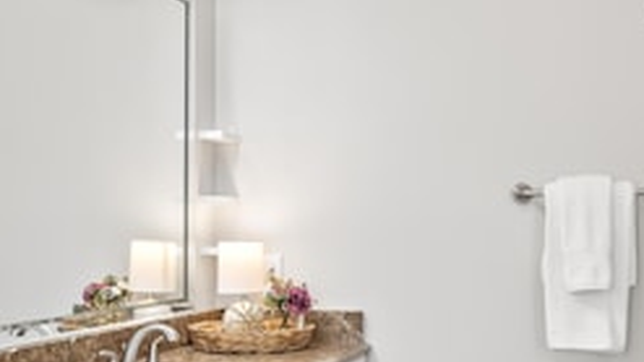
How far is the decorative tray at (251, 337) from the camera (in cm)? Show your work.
Opposite edges: (185, 333), (315, 338)
Physical size ≈ 36.7 cm
Size in the image = √((315 - 185)² + (338 - 333)²) = 130 px
Focal length ≈ 860 px
Depth = focal length · physical size / size in the image = 860 · 36.7 / 130 = 242.8 cm
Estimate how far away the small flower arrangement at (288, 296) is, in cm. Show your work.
Opposite edges: (285, 277), (285, 325)
Physical size ≈ 14.4 cm
Size in the image = 325 - 277 = 48 px
Depth = focal length · physical size / size in the image = 860 · 14.4 / 48 = 258.0 cm
